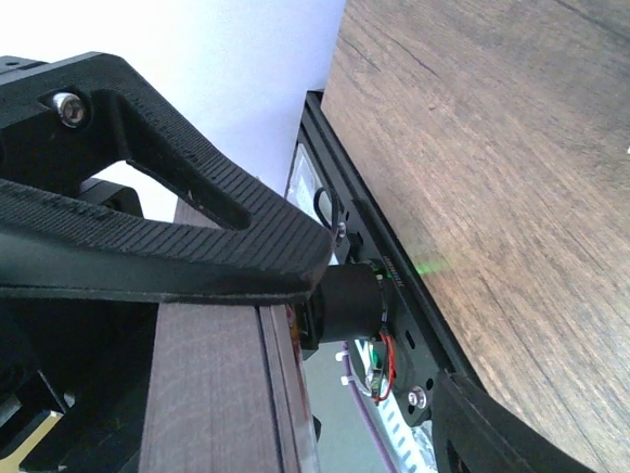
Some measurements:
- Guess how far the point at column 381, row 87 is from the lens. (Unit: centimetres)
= 36
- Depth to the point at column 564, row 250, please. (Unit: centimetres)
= 20
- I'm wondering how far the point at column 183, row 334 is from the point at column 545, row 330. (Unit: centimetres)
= 20
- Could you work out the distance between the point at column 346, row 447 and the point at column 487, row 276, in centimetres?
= 29
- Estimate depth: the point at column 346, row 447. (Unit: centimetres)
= 45
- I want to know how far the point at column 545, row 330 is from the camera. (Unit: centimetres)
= 21
